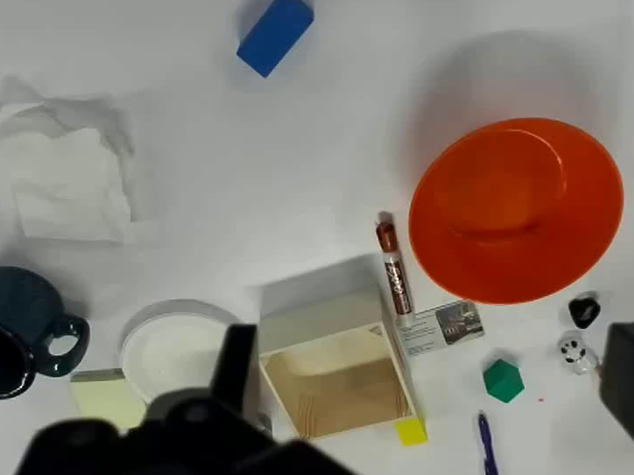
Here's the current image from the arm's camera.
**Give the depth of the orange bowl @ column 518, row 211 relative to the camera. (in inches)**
23.5 inches

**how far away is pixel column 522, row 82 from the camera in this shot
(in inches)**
21.4 inches

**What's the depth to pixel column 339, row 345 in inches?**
27.4 inches

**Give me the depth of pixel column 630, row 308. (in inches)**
26.1 inches

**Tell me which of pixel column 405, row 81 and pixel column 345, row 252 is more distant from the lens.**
Pixel column 345, row 252

